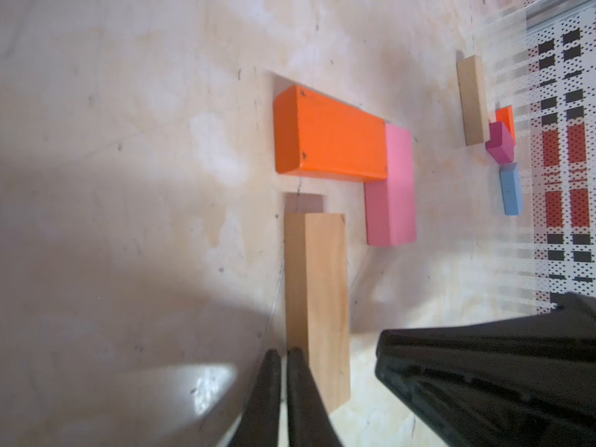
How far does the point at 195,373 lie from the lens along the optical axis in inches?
3.11

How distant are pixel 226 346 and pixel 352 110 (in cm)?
10.2

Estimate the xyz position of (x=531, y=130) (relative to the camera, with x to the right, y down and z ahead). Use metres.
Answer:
(0.494, -0.186, 0.567)

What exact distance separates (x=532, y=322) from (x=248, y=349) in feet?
0.378

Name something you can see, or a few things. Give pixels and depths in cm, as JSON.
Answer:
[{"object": "tan block", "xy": [317, 294], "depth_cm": 9.8}, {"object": "orange block", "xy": [334, 142], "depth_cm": 10.3}, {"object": "light pink block", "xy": [394, 194], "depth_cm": 13.5}]

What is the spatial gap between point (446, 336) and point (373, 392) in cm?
6.0

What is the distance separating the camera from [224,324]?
86 mm

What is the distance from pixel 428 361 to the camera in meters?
0.101

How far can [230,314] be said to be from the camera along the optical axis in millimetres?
87

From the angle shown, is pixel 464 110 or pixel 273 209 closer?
pixel 273 209

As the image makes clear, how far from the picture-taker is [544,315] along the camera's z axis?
112 millimetres

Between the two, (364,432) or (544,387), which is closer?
(544,387)

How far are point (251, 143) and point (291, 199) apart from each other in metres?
0.028

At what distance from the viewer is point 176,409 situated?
7.5 centimetres

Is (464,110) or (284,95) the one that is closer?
(284,95)

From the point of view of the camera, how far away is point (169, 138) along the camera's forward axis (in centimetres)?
7.4

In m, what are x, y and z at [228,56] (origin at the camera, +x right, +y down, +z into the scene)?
(-0.025, -0.056, 0.087)

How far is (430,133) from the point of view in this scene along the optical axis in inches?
8.00
